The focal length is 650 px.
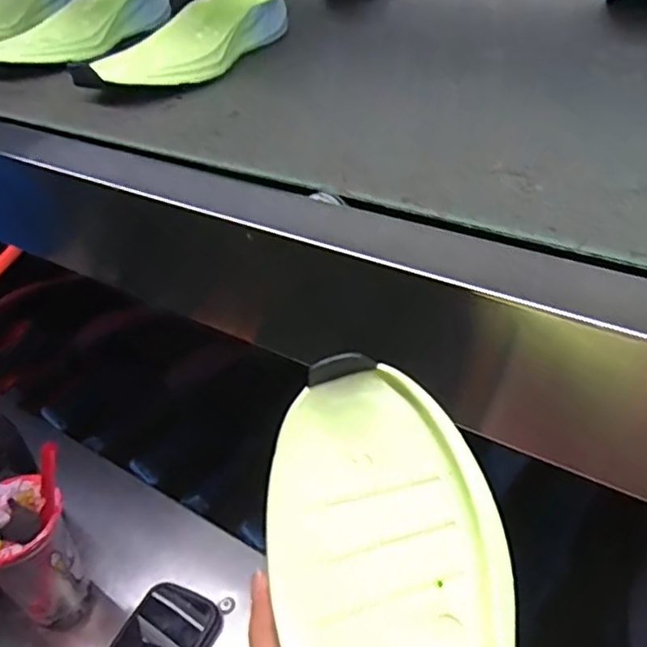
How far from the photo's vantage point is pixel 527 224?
34.2 cm

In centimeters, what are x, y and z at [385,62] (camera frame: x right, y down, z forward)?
(5.8, -24.2, 59.8)

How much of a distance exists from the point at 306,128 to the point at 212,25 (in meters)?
0.272

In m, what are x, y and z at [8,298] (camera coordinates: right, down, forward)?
(-0.510, -0.040, 1.065)

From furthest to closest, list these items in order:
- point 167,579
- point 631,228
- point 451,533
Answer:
point 167,579 > point 631,228 > point 451,533

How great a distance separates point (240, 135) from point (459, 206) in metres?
0.196

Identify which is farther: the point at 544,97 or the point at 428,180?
the point at 544,97

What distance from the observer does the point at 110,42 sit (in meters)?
0.712

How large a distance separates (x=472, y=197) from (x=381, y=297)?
351 mm

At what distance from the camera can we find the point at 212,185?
42.1 centimetres

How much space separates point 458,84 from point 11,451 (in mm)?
551

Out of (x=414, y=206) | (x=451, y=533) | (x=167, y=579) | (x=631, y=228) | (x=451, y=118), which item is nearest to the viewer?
(x=451, y=533)

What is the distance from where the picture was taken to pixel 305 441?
11.23 inches

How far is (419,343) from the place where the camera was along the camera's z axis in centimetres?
72.8

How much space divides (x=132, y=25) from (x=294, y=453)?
0.634m

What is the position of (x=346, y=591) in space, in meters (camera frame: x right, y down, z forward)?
(0.010, 0.113, 0.272)

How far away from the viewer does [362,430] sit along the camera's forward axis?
0.283 meters

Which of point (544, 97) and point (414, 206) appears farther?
point (544, 97)

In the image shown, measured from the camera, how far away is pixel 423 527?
27.1 cm

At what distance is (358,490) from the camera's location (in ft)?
0.919

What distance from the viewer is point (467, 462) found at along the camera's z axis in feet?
0.889
